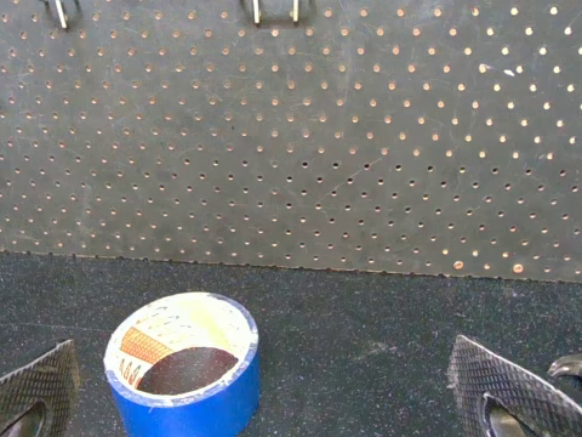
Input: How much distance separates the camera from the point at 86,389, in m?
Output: 0.260 m
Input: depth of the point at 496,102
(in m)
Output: 0.306 m
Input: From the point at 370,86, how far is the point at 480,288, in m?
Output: 0.200 m
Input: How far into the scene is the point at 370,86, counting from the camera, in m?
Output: 0.306 m
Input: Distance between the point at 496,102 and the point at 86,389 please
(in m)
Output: 0.359 m
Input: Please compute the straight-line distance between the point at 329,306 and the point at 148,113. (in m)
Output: 0.221 m
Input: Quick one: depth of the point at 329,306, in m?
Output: 0.334 m
